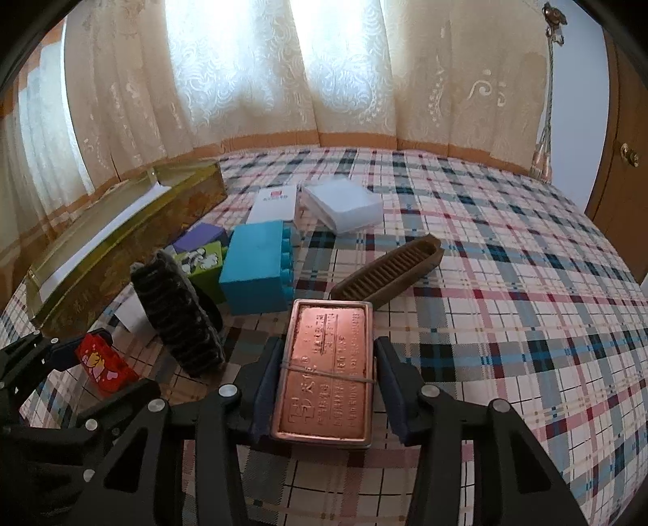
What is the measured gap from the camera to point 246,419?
67mm

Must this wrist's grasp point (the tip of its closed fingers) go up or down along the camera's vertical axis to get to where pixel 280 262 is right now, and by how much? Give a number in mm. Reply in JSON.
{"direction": "up", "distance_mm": 46}

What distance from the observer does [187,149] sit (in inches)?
17.19

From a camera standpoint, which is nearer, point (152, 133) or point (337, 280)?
point (337, 280)

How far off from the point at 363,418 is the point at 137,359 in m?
0.153

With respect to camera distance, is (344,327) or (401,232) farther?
(401,232)

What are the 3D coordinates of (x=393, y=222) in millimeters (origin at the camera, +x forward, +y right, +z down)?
(229, 64, -54)

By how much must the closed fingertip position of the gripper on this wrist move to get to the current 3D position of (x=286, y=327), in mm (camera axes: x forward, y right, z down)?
(21, -26, -6)

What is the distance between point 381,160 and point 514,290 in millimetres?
295

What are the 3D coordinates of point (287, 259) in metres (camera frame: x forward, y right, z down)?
(0.155, -0.025, -0.012)

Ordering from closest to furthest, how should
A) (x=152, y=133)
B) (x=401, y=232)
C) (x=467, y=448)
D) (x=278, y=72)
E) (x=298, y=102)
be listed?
(x=467, y=448), (x=401, y=232), (x=278, y=72), (x=298, y=102), (x=152, y=133)

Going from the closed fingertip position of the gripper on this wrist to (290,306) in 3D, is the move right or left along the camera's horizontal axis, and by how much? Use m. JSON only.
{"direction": "left", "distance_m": 0.025}

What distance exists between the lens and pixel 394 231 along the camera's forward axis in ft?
0.716

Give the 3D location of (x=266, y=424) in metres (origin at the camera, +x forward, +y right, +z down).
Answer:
(0.079, -0.022, 0.054)

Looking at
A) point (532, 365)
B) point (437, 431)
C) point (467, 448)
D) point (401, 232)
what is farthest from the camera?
point (401, 232)

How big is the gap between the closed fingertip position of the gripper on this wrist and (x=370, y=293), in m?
0.042

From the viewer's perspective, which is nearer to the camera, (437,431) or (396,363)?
(437,431)

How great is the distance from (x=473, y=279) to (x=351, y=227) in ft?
0.365

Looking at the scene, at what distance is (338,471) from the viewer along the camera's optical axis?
0.088 metres

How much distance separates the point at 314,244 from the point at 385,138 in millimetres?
320

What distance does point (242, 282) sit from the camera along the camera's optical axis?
0.456 ft

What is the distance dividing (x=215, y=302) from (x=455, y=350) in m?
0.161

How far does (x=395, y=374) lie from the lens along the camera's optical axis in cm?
8.7

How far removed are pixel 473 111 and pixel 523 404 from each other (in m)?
0.457

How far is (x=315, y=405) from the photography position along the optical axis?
0.095m

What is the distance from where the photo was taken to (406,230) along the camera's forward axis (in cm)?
21.8

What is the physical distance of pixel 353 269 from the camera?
0.604ft
